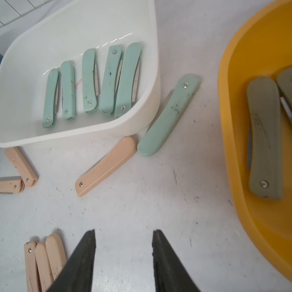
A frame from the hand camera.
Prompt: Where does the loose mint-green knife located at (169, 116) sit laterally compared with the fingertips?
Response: Right 0.049 m

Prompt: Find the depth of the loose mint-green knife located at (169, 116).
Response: 0.182 m

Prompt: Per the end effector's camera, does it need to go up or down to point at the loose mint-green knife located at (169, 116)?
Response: Up

